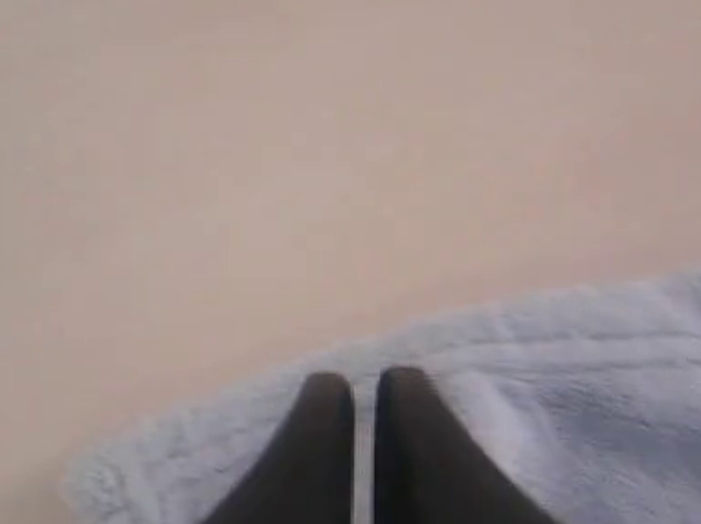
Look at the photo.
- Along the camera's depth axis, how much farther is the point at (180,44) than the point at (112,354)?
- Something like 4.6 cm.
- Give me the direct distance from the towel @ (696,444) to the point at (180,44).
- About 20.1 cm apart.
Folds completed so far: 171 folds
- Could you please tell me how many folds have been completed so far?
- So far, 171 folds have been completed.
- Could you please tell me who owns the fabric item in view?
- I can't tell who owns it from a photo.
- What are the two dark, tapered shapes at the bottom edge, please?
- The gripper's fingers
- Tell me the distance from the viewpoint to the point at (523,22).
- Around 28.3 cm.
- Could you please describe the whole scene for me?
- A pale, bluish-grey cloth that looks like a towel lies on a plain beige surface, filling the lower part of the view. Two dark gripper fingers reach in from the bottom edge, in front of the cloth. The image is rather blurry, and the upper part shows only the bare surface.
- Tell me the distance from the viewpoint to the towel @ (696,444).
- Its depth is about 21.9 cm.
